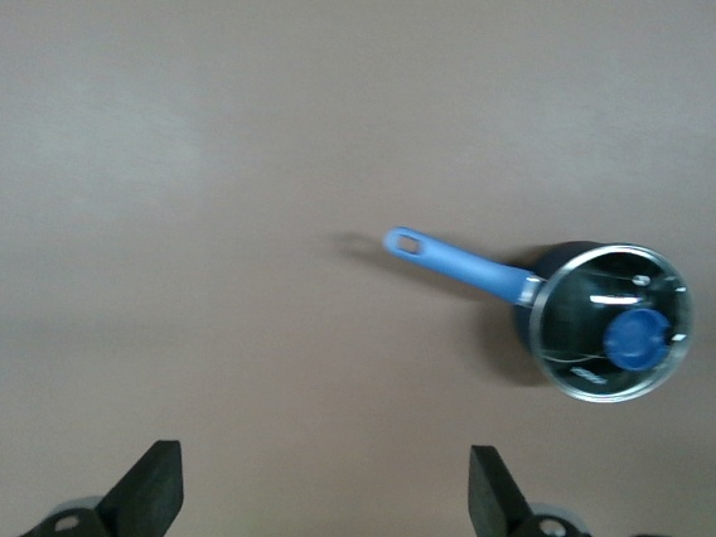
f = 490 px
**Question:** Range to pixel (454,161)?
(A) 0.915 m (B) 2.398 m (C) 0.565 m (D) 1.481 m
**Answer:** (C) 0.565 m

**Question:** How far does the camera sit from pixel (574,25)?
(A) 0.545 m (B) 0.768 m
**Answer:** (A) 0.545 m

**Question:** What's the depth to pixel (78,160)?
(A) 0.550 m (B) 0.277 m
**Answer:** (A) 0.550 m

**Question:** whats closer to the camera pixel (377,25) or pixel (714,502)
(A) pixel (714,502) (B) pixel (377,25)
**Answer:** (B) pixel (377,25)

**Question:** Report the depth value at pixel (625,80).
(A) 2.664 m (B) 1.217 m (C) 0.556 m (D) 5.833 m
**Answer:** (C) 0.556 m

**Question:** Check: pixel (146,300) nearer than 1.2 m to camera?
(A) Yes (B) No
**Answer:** (A) Yes

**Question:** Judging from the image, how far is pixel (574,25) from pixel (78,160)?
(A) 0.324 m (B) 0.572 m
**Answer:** (B) 0.572 m

